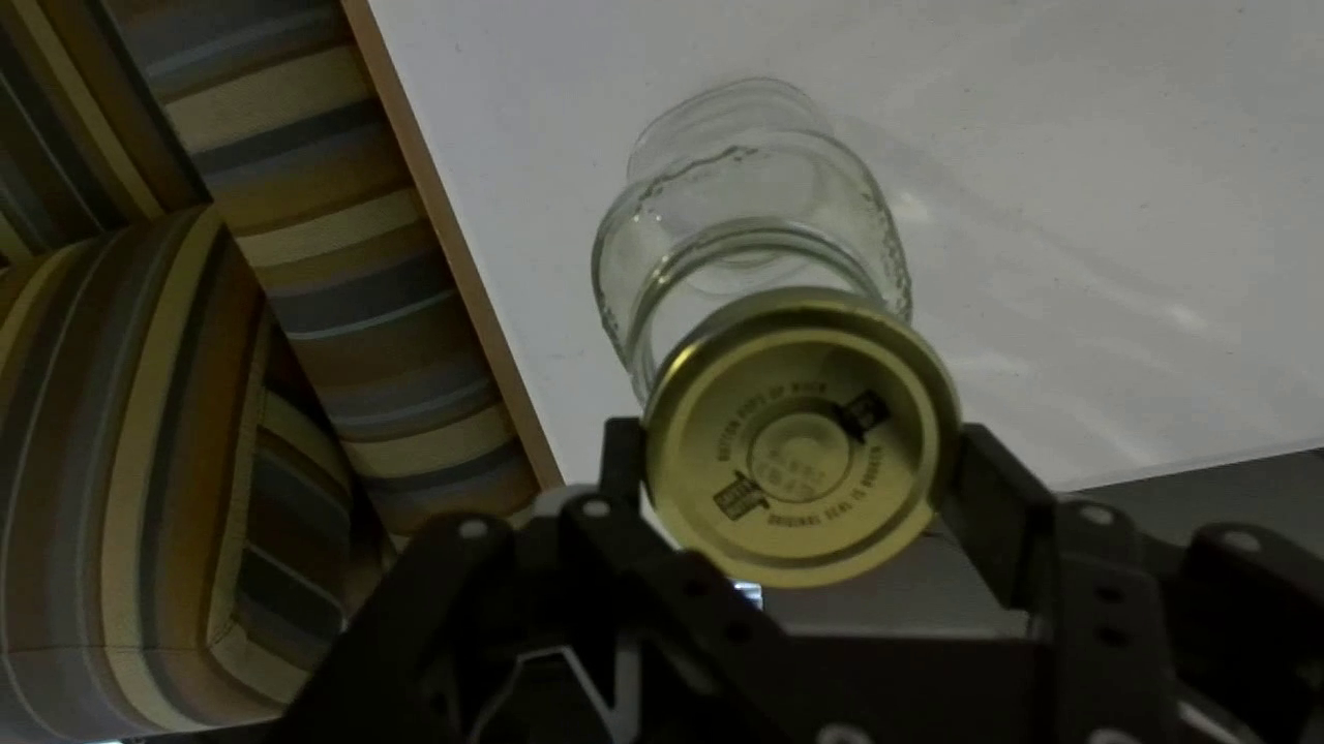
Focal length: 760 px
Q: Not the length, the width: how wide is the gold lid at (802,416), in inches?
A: From the image, the width of the gold lid at (802,416) is estimated at 2.5 inches.
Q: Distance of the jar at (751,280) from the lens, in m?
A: The jar at (751,280) sits 0.165 meters from the camera.
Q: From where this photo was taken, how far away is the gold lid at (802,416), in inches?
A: Seen from the camera, the gold lid at (802,416) lies at a depth of 6.2 inches.
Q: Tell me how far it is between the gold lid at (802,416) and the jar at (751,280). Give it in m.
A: From the gold lid at (802,416) to the jar at (751,280) it is 0.032 meters.
